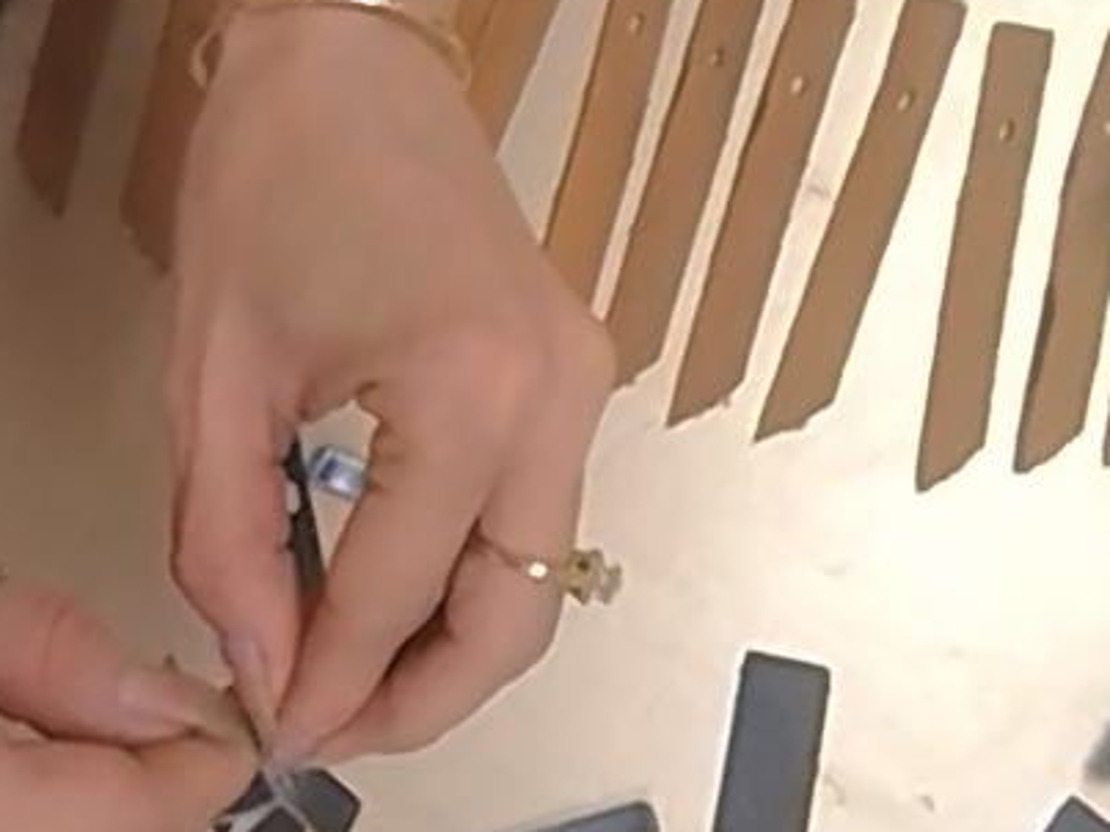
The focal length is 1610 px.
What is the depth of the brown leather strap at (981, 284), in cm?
43.2
